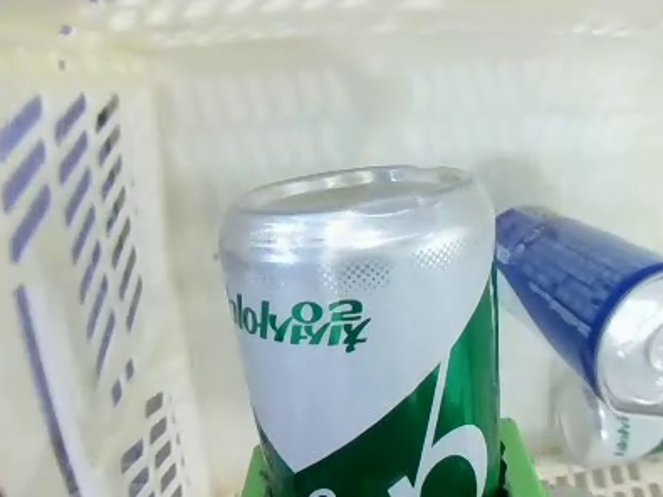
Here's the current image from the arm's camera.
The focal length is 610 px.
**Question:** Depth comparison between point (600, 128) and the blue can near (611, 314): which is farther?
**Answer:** point (600, 128)

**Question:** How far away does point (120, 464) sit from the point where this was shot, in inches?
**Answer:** 7.2

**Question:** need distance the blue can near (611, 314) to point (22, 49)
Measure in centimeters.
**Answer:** 17.9

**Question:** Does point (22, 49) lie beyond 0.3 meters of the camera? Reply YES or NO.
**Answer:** NO

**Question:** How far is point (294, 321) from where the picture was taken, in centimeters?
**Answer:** 9.4

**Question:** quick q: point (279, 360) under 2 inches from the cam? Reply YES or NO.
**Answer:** NO

